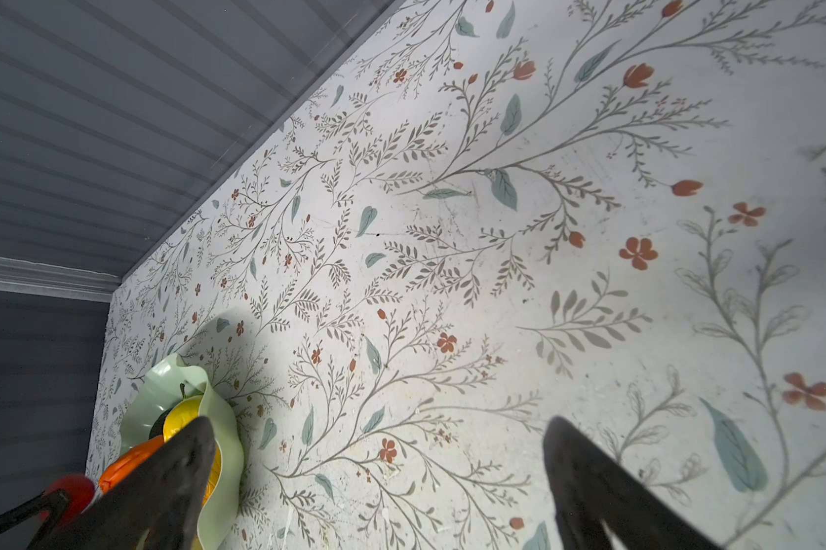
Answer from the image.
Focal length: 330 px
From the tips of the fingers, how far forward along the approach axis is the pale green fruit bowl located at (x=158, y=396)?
Roughly 21.7 centimetres.
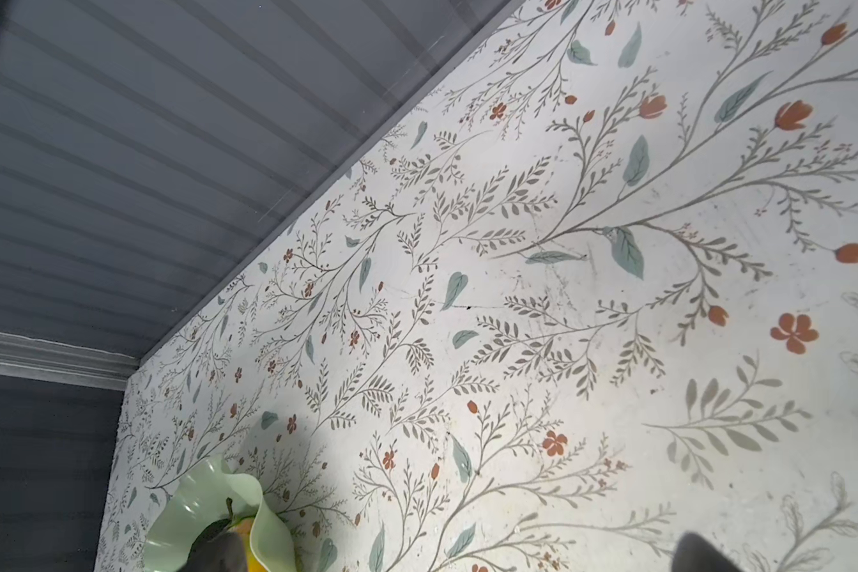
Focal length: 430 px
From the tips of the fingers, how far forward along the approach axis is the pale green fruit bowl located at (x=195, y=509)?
Roughly 22.3 centimetres.
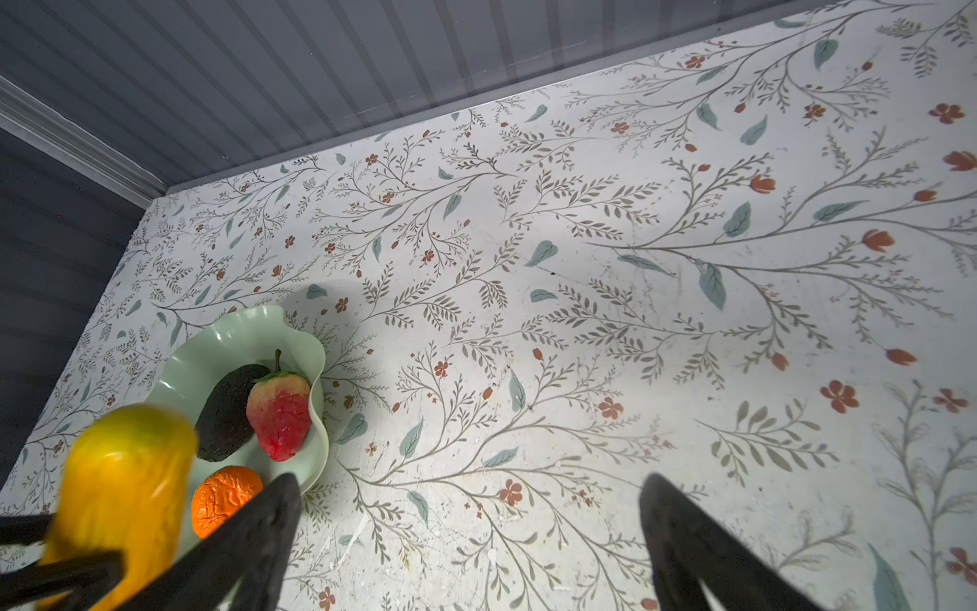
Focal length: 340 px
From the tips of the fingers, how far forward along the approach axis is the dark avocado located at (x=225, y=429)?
Roughly 16.5 centimetres.
